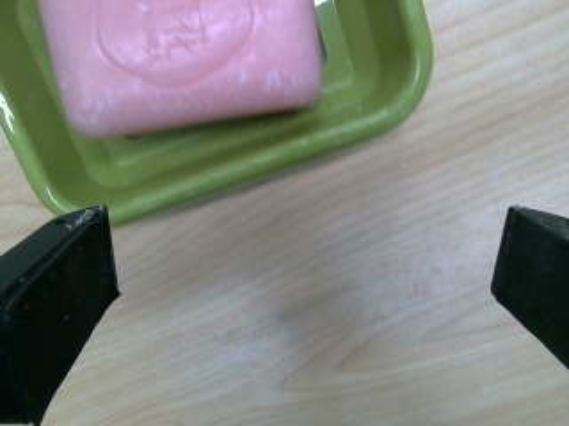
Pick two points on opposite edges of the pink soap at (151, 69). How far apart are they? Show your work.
Actual size ≈ 7.5 cm
Opposite edges: (54, 69), (320, 69)
Size in the image = 320 - 54 = 266 px
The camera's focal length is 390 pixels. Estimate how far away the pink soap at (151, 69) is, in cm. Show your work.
Distance from the camera = focal length * actual size / size in the image = 390 * 7.5 / 266 = 11.0 cm
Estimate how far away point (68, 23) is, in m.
0.102
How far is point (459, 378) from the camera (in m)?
0.176
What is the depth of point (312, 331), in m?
0.172
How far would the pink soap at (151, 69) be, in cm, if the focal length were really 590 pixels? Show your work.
Distance from the camera = focal length * actual size / size in the image = 590 * 7.5 / 266 = 16.6 cm
